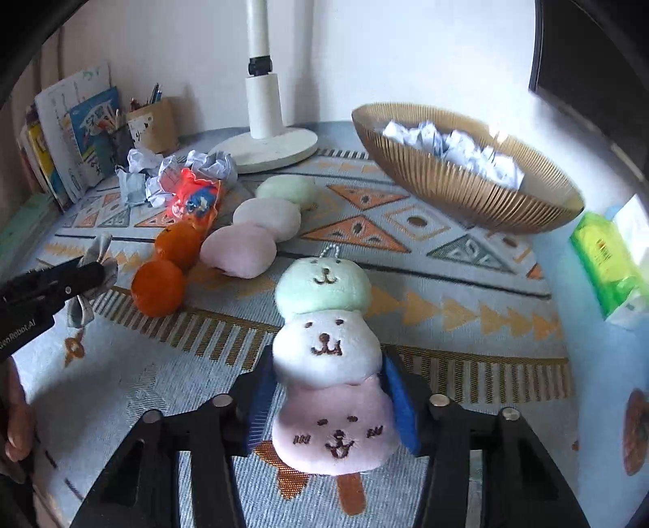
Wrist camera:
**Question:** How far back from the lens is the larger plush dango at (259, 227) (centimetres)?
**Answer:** 16.1 centimetres

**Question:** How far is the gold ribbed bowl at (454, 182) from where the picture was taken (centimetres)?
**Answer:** 13.9 centimetres

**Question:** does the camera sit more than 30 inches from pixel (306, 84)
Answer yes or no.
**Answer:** no

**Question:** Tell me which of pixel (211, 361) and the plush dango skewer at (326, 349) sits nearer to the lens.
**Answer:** the plush dango skewer at (326, 349)

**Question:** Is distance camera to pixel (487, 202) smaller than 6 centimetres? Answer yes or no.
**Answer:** no

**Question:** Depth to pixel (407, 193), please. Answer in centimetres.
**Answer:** 23.8 centimetres

